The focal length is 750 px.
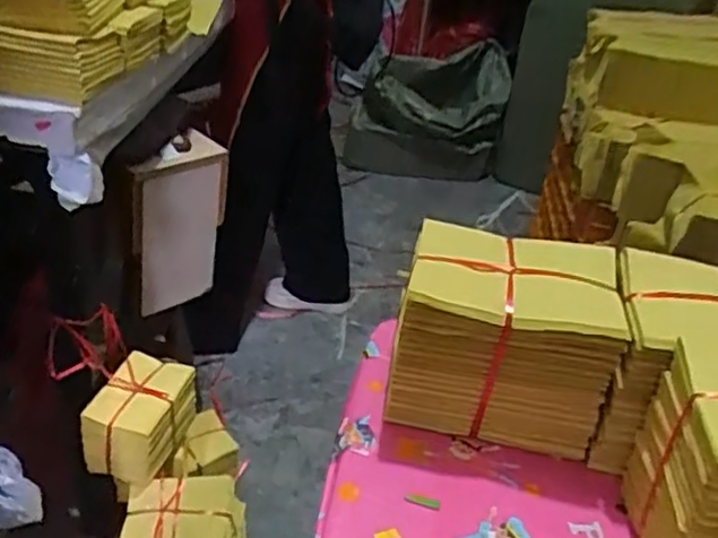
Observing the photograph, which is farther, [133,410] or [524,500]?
[133,410]

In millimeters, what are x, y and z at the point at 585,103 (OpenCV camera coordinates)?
(563, -413, 1903)

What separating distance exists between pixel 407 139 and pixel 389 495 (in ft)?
7.47

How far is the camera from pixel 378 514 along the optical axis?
0.54 m

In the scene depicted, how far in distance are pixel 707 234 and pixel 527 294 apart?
3.026ft

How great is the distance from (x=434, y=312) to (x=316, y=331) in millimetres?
1446

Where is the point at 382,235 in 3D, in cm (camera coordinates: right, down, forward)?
(7.2, -10.2, 229.9)

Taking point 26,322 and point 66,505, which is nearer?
point 26,322

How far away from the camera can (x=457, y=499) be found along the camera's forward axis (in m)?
0.56

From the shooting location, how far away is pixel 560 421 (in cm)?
58.8

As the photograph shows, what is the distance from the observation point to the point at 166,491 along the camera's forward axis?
3.812ft

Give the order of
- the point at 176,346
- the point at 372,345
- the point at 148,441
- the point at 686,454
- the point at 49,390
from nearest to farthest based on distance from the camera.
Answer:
the point at 686,454
the point at 372,345
the point at 148,441
the point at 49,390
the point at 176,346

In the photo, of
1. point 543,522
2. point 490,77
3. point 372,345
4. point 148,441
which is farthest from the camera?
point 490,77

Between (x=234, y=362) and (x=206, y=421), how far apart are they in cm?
30.1

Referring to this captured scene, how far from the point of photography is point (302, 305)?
1981 mm

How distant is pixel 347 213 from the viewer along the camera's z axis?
2.36 meters

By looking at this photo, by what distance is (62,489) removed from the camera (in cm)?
135.4

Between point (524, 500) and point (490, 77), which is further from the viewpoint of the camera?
point (490, 77)

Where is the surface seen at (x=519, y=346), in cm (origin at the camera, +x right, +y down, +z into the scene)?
(11.6, 5.6, 55.0)

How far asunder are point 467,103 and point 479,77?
0.353 ft

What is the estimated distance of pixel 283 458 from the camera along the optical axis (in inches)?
61.06

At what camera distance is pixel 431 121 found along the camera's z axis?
259.3 cm

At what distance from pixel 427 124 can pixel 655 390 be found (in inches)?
85.00
